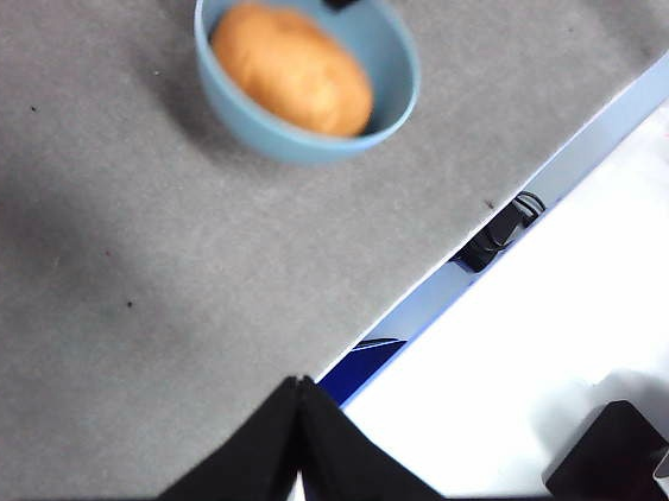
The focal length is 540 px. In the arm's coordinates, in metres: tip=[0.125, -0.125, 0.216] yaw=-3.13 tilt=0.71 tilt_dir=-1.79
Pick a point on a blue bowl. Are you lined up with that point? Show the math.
Blue bowl: at (366, 26)
Where the gripper would land if lowered vertically: (232, 448)
Gap right in the image ≈ 0.073 m
Gap up in the image ≈ 0.257 m
Image right, in the arm's axes = (cos(yaw), sin(yaw)) = (cos(-3.13), sin(-3.13)) = (-1.000, -0.012)
Image up, in the arm's axes = (-sin(yaw), cos(yaw)) = (0.012, -1.000)
Move = gap right * image right + gap up * image up = 0.073 * (-1.000, -0.012) + 0.257 * (0.012, -1.000) = (-0.070, -0.258) m
Goal = tip + move = (0.125, -0.125) + (-0.070, -0.258) = (0.055, -0.383) m
Distance to move = sqrt((-0.070)^2 + (-0.258)^2) = 0.267 m
Lined up (within 0.02 m)? 0.267 >= 0.02, so no
